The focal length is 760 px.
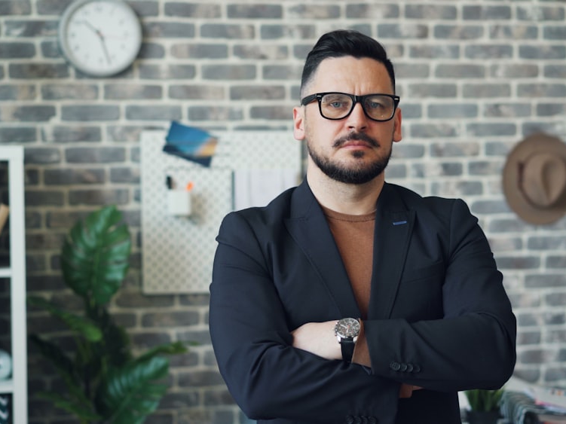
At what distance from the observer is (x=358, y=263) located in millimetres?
1651

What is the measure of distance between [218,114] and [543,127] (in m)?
1.49

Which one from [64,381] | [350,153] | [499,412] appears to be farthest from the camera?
[64,381]

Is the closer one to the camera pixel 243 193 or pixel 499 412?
pixel 499 412

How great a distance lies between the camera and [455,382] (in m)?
1.54

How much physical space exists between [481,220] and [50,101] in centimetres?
193

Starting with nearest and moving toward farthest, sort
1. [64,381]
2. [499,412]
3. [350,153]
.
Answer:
[350,153] → [499,412] → [64,381]

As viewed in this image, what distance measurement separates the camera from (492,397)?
98.6 inches

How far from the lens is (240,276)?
5.37 feet

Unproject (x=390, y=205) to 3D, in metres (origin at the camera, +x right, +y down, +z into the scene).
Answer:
(0.24, -0.01, 1.70)

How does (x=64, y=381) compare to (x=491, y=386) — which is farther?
(x=64, y=381)

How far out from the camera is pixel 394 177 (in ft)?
11.0

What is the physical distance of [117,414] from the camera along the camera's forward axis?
290cm

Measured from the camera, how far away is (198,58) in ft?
10.6

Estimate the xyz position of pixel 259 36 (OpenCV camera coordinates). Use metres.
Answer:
(-0.10, -0.75, 3.26)

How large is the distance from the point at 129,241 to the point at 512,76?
6.08 ft

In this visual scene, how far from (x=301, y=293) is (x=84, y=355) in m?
1.67

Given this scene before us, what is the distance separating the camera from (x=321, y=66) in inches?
65.5

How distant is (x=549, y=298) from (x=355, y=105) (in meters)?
2.24

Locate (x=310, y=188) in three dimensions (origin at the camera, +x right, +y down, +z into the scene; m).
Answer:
(0.06, -0.05, 1.73)

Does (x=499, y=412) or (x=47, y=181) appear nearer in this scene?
(x=499, y=412)

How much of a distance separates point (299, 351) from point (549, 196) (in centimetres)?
221

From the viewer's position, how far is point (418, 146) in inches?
132
